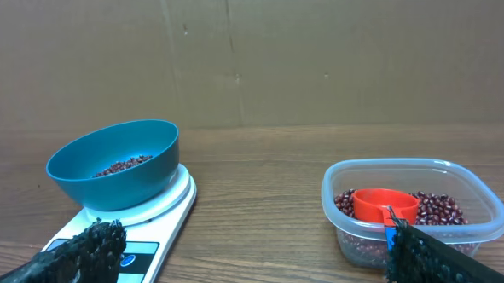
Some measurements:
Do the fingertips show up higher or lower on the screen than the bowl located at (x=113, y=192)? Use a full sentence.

The fingertips are lower in the image.

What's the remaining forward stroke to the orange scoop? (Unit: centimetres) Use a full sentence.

The forward distance from the fingertips along the gripper's pointing direction to the orange scoop is 14.1 cm.

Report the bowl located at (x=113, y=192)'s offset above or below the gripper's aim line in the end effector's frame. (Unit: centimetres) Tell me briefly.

Shift 11.9 cm down.

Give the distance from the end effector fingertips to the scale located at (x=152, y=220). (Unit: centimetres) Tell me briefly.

Distance from the fingertips to the scale: 29.6 cm.

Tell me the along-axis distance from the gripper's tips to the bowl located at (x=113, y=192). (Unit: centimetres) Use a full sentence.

The bowl located at (x=113, y=192) lies ahead of the gripper tips, along the gripper axis, by 18.9 cm.

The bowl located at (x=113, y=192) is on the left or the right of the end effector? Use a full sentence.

To center on the bowl located at (x=113, y=192), the arm must translate left.

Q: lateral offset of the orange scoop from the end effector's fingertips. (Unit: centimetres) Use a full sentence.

In the left-right direction, the orange scoop is displaced from the claw by 11.1 cm right.

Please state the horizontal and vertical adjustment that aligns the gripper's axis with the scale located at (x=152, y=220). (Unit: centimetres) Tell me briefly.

Move the gripper 13.8 cm left and 16.9 cm down.

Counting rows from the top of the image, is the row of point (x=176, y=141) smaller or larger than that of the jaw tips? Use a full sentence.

The row number is smaller for point (x=176, y=141).

